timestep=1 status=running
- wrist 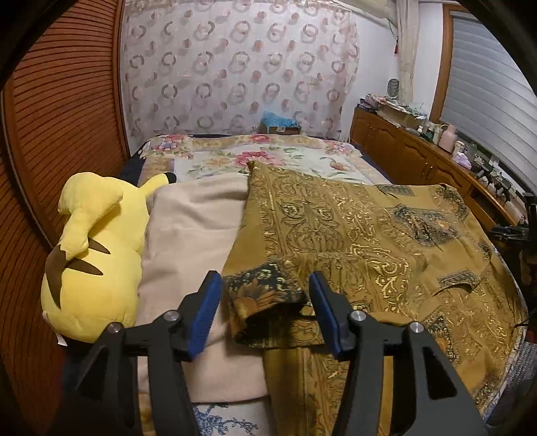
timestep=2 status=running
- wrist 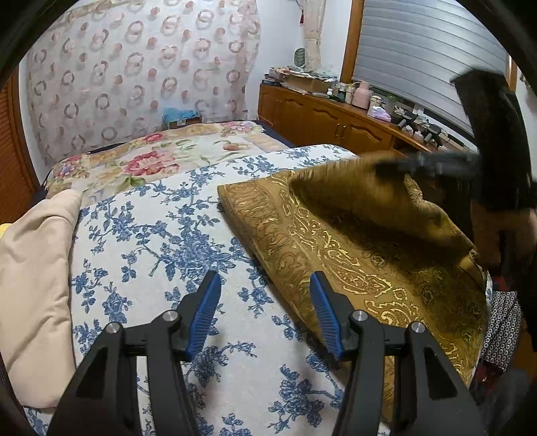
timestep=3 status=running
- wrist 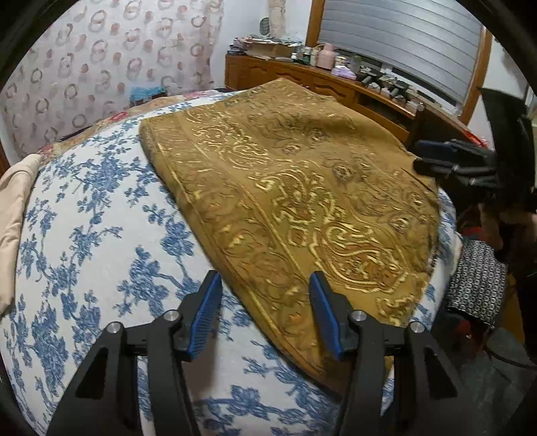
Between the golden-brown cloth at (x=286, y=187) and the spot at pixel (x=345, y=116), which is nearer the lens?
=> the golden-brown cloth at (x=286, y=187)
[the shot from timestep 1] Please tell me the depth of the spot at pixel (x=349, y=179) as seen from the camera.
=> 96.9 cm
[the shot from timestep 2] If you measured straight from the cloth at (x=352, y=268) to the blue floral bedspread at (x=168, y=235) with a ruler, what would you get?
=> 19.2 cm
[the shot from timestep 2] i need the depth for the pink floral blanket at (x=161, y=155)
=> 91.3 cm
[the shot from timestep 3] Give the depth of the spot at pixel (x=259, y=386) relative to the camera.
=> 8.8 cm
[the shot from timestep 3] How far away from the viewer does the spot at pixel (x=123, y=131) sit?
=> 25.0 cm
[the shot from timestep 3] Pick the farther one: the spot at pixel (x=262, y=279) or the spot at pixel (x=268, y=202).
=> the spot at pixel (x=268, y=202)
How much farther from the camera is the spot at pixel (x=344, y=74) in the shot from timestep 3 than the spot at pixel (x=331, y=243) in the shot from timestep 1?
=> 86.2 cm
